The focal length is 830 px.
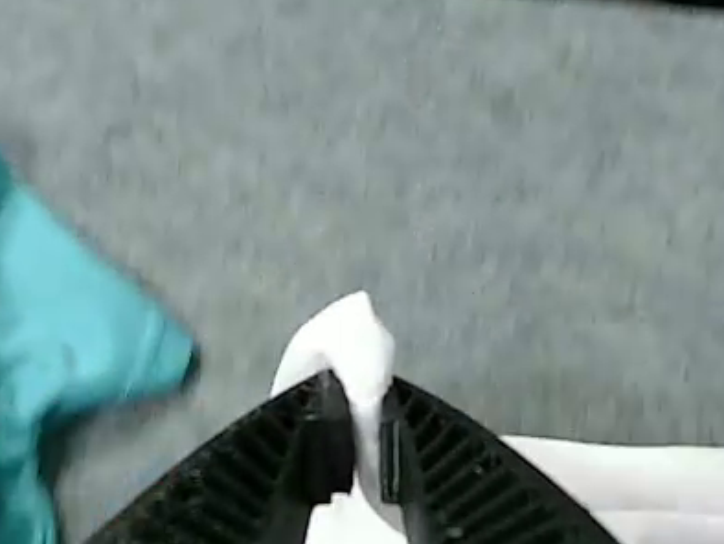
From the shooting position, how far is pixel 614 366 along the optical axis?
10.34 inches

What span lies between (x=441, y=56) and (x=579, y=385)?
147mm

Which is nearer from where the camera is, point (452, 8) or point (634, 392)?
point (634, 392)

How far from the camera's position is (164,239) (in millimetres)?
298

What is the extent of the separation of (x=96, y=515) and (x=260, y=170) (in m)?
0.131

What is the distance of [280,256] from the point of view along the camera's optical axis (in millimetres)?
292

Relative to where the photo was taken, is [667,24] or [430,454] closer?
[430,454]

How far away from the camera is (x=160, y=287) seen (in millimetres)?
287

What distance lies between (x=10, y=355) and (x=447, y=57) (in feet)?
0.636

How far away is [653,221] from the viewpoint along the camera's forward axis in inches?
11.31

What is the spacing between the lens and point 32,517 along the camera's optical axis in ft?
0.768

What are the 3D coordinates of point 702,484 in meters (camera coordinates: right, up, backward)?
(0.086, -0.053, -0.209)

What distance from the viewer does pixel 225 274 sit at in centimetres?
29.0

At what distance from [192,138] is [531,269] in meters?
0.138

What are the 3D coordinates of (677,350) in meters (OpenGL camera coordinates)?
(0.100, -0.025, -0.263)

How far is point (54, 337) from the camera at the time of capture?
10.12 inches

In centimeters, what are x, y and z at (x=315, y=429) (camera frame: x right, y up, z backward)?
(-0.6, -2.1, -11.4)

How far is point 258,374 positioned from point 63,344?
0.059m

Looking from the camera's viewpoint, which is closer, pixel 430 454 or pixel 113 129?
pixel 430 454

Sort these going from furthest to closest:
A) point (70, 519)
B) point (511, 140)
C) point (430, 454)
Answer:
point (511, 140) → point (70, 519) → point (430, 454)

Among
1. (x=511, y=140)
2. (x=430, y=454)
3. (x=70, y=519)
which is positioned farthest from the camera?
(x=511, y=140)

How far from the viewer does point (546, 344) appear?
0.268m

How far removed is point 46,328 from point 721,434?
0.675ft
